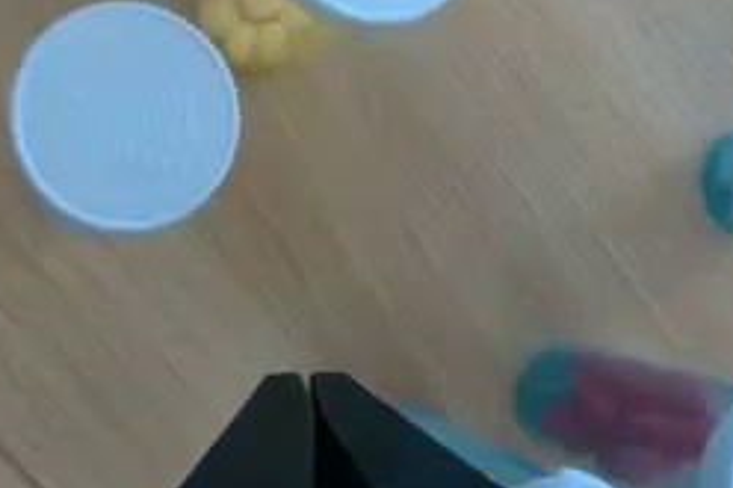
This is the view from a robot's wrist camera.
the white cap seen at (128, 113) grip opening: 25 mm.
estimated depth of the white cap seen at (128, 113): 108 mm.
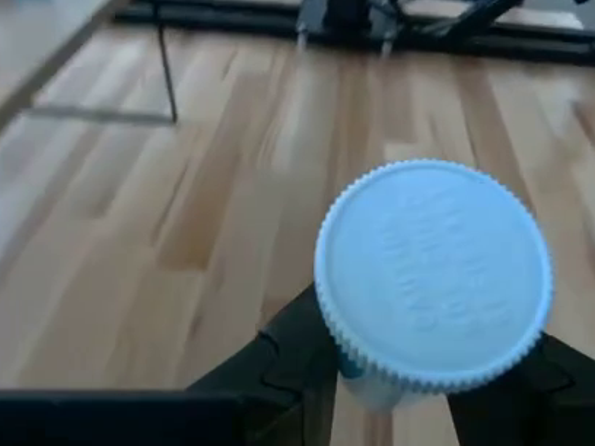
estimated depth of the white cap seen at (433, 276): 66 mm.
